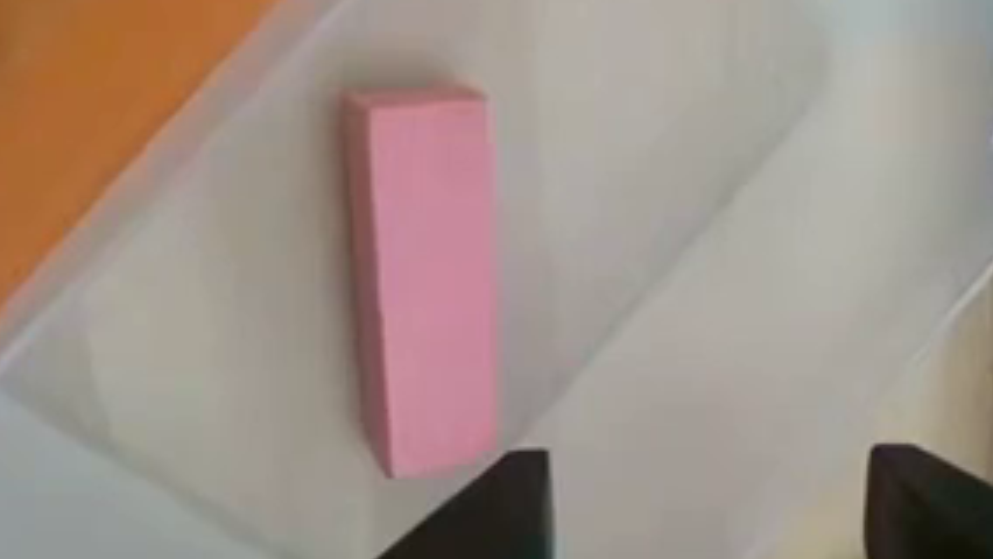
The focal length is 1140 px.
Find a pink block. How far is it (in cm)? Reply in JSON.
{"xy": [421, 134], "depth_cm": 20.7}
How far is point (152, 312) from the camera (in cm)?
20.8
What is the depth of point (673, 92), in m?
0.249
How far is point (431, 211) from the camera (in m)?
0.213
